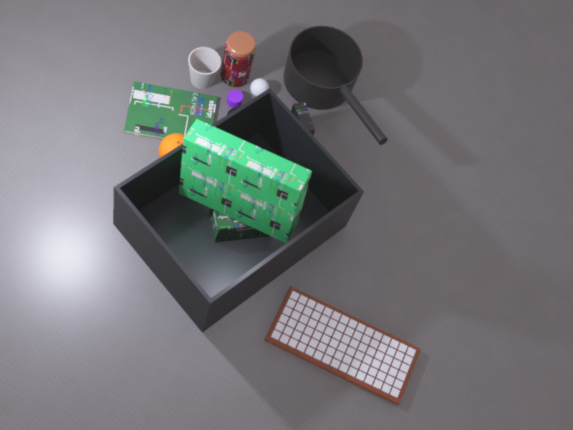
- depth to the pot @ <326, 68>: 2.27 m
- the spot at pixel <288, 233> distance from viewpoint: 1.94 m
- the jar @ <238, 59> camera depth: 2.11 m
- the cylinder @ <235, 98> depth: 2.17 m
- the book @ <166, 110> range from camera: 2.14 m
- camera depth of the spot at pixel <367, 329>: 1.99 m
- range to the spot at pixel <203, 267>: 2.01 m
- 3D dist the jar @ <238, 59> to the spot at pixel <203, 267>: 0.47 m
